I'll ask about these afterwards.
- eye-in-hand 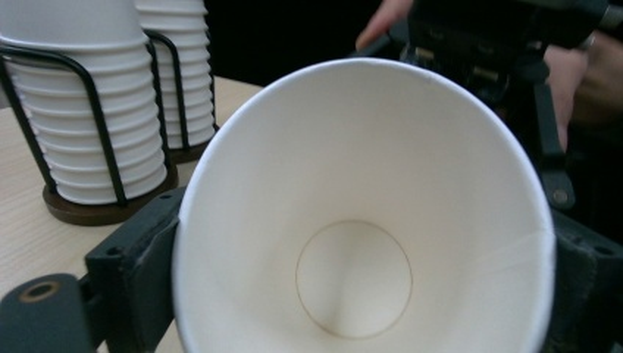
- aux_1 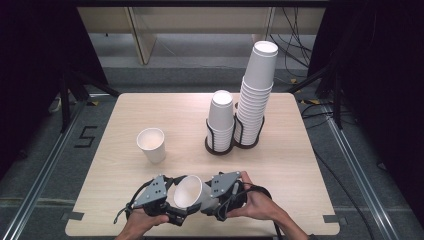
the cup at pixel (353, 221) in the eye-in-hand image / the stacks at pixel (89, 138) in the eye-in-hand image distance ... 8.1 inches
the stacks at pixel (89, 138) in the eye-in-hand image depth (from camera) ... 8.9 inches
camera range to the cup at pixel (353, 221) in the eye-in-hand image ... 5.0 inches
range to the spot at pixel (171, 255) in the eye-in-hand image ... 2.8 inches
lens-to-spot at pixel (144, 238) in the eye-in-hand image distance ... 2.6 inches
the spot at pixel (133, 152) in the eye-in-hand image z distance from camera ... 9.8 inches
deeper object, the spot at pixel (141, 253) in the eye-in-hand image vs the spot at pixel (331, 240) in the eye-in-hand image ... the spot at pixel (331, 240) in the eye-in-hand image
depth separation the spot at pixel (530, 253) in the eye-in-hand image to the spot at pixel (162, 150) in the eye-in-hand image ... 9.0 inches
